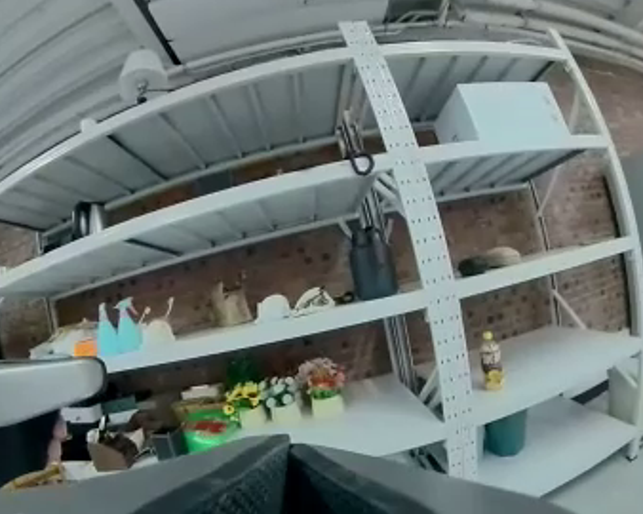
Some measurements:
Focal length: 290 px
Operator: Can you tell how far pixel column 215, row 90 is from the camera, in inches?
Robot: Roughly 35.0 inches
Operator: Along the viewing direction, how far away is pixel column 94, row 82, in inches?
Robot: Roughly 62.2 inches
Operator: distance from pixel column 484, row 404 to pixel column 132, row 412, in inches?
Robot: Roughly 59.5 inches
